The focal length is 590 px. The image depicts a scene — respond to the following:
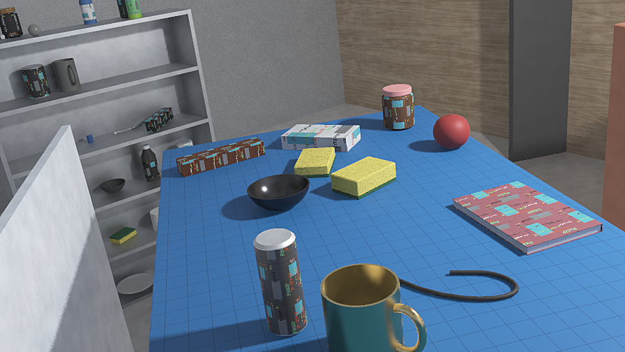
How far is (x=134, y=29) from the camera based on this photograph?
90.91 inches

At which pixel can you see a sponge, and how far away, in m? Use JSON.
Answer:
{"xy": [363, 177], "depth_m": 1.129}

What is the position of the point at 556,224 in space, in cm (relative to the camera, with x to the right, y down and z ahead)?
(38.1, 7.6, 92.4)

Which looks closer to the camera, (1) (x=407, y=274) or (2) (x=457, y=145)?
(1) (x=407, y=274)

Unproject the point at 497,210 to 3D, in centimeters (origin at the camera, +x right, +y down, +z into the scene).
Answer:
(30.9, 5.8, 99.2)

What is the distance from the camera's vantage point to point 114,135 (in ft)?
7.546

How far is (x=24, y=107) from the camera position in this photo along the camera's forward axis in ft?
6.461

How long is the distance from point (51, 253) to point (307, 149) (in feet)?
1.883

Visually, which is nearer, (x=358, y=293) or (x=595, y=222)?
(x=358, y=293)

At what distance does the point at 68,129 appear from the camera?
147.5 centimetres

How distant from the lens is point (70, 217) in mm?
1342

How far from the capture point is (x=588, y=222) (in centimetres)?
91.8

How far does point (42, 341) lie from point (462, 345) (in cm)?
71.0

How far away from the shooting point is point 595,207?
8.738 ft

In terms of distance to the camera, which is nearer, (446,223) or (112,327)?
(446,223)

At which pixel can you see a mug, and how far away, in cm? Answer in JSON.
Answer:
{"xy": [367, 320], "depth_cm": 64.8}

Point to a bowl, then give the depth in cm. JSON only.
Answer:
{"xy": [279, 190], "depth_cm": 118.8}

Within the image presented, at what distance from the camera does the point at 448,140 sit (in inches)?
50.76

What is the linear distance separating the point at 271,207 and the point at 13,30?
1405mm

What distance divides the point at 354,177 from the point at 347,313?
50.8 cm

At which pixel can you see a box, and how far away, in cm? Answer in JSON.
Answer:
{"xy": [220, 156], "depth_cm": 138.5}
